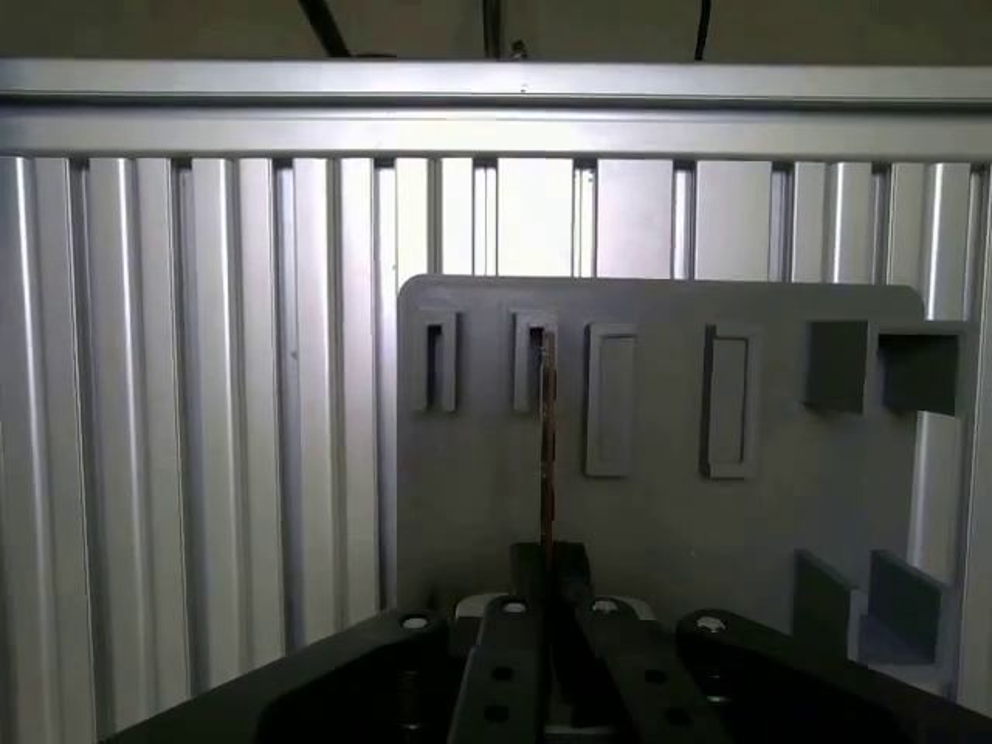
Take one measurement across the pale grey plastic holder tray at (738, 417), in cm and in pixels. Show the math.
Physical size ≈ 20.5 cm
Edge pixels: (398, 431), (911, 472)
Size in the image = √((911 − 398)² + (472 − 431)²) = 515 px
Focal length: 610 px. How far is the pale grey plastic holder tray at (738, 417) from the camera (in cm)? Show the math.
Distance from the camera = focal length × physical size ÷ size in the image = 610 × 20.5 ÷ 515 = 24.3 cm
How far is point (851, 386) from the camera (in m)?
0.208
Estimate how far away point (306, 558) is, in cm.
24.9
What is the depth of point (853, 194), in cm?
24.1
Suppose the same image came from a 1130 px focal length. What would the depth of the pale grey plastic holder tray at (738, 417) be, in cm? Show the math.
Distance from the camera = focal length × physical size ÷ size in the image = 1130 × 20.5 ÷ 515 = 45.0 cm
